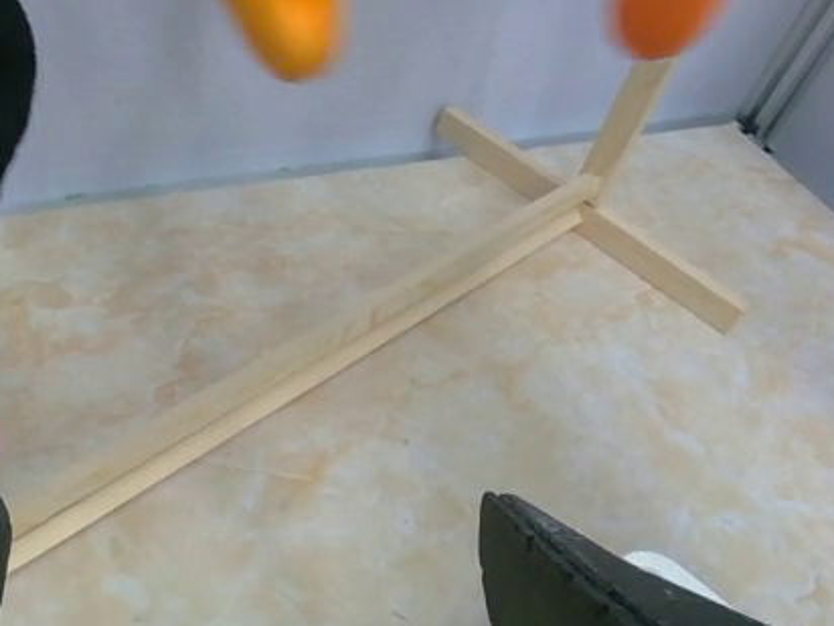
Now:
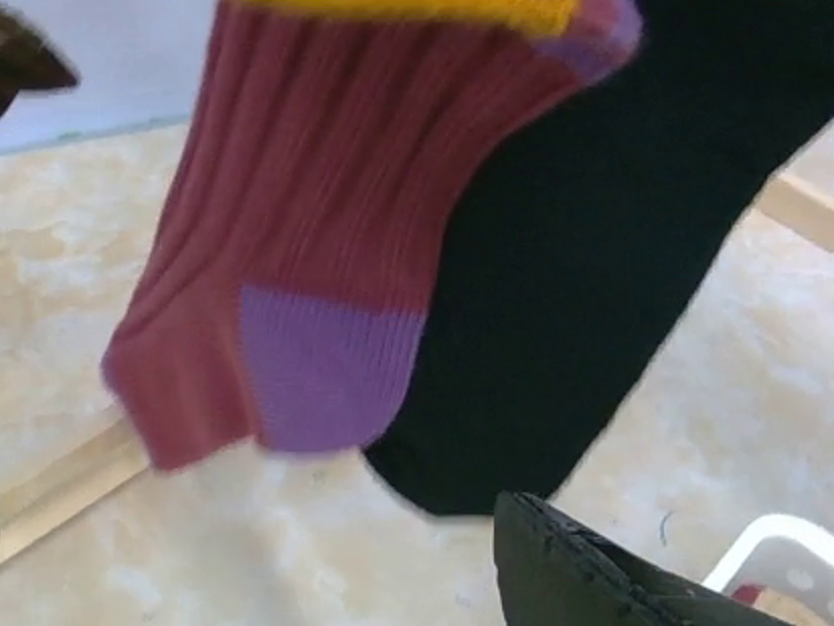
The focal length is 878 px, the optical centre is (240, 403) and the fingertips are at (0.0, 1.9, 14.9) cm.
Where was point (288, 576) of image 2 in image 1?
[255, 589]
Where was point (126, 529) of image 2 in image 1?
[121, 544]
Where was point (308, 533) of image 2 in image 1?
[273, 554]
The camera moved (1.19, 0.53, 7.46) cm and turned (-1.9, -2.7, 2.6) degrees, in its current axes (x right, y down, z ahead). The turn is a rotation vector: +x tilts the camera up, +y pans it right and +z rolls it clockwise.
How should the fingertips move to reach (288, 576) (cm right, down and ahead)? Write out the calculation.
Match in image 1: (255, 589)
Lens distortion: small
Corrected for the turn = (255, 589) rotated by (1.9, 2.7, -2.6) degrees = (304, 557)
Parallax in y = 557 - 576 = -19 px
Pixels from centre = 557 - 403 = 154 px
Depth = (focal length · move down - pixels from centre · move ahead) / parallax = (878 · 0.53 - 154 · 7.46) / (-19) = (465.34 - 1148.84) / (-19) = -683.5 / (-19) = 36.0 cm
Right of the camera = (x - centre x) · depth / focal length = (288 - 240) · 36.0 / 878 = 2.0 cm
Down from the camera = (y - centre y) · depth / focal length = (576 - 403) · 36.0 / 878 = 7.1 cm
From the fingertips = (right, down, depth) - fingertips = (2.0, 7.1, 36.0) - (0.0, 1.9, 14.9) = (2.0, 5.2, 21.1) cm
Would closing now pinch that exact spot? no
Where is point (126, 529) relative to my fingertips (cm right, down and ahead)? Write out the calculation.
Match in image 1: (121, 544)
Lens distortion: small
Corrected for the turn = (121, 544) rotated by (1.9, 2.7, -2.6) degrees = (169, 518)
Parallax in x = 169 - 126 = 43 px
Pixels from centre = 169 - 240 = -71 px
Depth = (focal length · move right - pixels from centre · move ahead) / parallax = (878 · 1.19 - (-71) · 7.46) / 43 = (1044.82 - (-529.66)) / 43 = 1574.48 / 43 = 36.6 cm
Right of the camera = (x - centre x) · depth / focal length = (126 - 240) · 36.6 / 878 = -4.8 cm
Down from the camera = (y - centre y) · depth / focal length = (529 - 403) · 36.6 / 878 = 5.3 cm
From the fingertips = (right, down, depth) - fingertips = (-4.8, 5.3, 36.6) - (0.0, 1.9, 14.9) = (-4.8, 3.4, 21.7) cm
Would closing now pinch that exact spot? no
